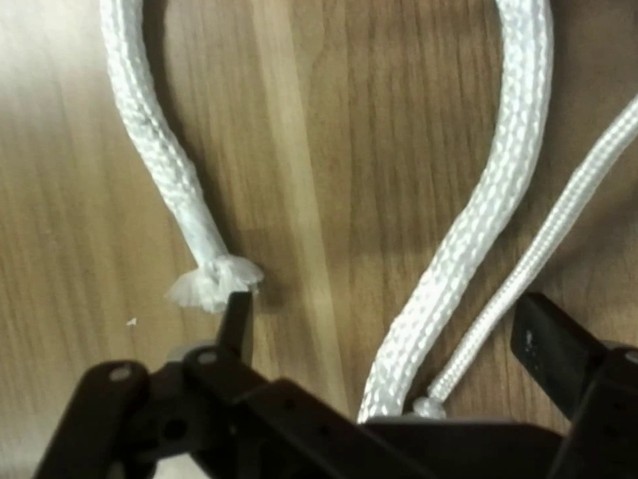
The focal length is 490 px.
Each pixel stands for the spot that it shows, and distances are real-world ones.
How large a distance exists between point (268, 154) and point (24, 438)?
150mm

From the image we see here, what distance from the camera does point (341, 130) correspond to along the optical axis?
0.544ft

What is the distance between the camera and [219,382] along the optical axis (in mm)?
105

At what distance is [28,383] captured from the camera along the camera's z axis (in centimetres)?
18.6

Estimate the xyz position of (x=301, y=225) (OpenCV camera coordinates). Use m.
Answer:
(-0.006, -0.005, 0.170)

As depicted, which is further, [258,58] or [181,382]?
[258,58]

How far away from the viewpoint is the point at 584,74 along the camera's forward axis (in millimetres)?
157

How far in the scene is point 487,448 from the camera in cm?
9.1

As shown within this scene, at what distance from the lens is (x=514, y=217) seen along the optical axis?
6.43 inches

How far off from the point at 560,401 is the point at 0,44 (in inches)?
8.64

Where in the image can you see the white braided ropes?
[460, 256]

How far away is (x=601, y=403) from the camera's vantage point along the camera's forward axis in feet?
0.315

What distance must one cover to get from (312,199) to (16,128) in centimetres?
11.4

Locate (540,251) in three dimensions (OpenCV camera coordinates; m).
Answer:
(0.072, 0.004, 0.162)

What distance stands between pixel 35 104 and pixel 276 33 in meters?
0.092

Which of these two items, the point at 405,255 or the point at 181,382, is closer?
the point at 181,382

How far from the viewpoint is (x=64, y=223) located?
17.8cm
